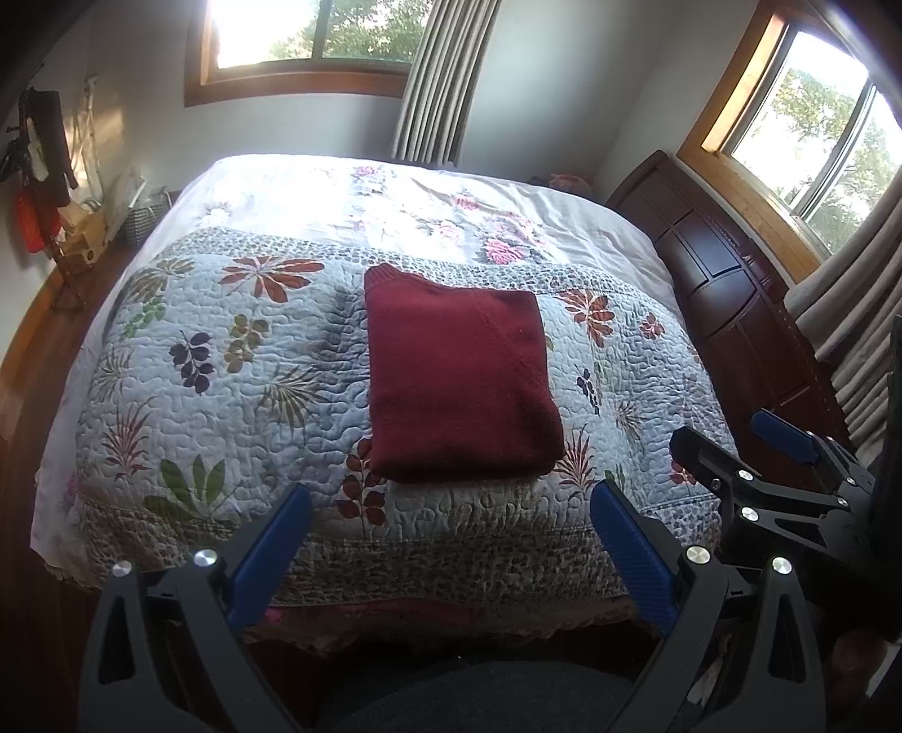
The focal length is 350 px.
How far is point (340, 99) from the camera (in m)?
1.38
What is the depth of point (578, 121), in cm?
155.0
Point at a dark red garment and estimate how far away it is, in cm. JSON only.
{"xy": [460, 384], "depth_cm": 40.4}
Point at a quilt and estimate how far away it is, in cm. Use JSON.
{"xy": [226, 395], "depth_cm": 38.3}
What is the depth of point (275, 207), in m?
0.96
